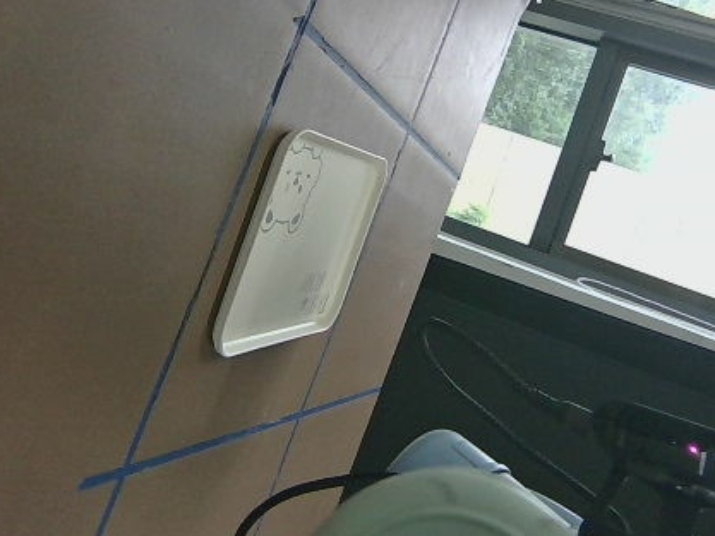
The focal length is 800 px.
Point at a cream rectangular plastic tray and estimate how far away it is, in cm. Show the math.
Pixel: (324, 185)
Endpoints: (267, 345), (338, 141)
Size in the image = √((338 − 267)² + (345 − 141)²) = 216 px
Physical size ≈ 22.4 cm
Depth = focal length × physical size / size in the image = 800 × 22.4 / 216 = 83.0 cm
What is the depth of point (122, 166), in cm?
51.4
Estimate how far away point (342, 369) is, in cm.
113.1
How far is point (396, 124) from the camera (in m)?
1.01
